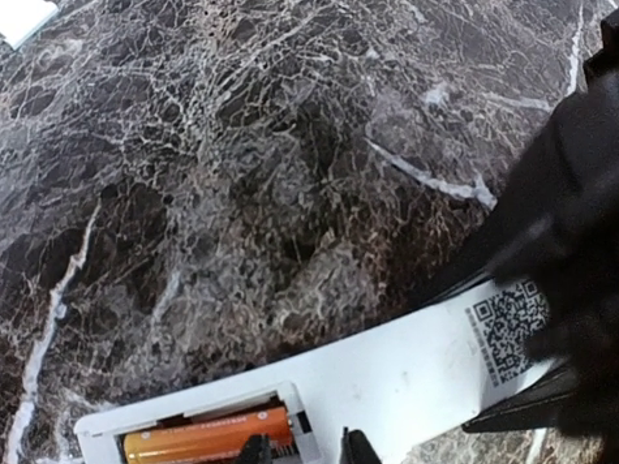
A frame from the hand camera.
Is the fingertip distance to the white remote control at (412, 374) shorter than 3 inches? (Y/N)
Y
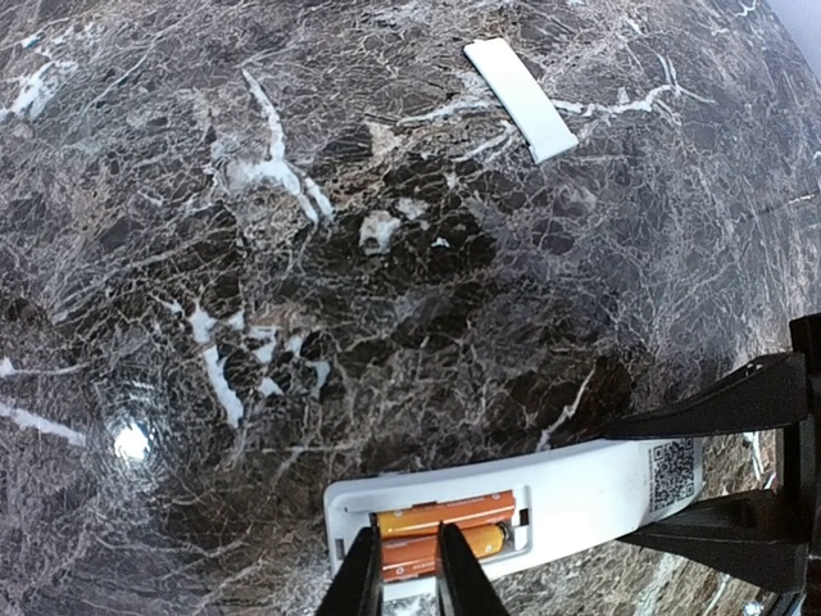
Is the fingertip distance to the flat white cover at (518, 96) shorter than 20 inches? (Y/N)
Y
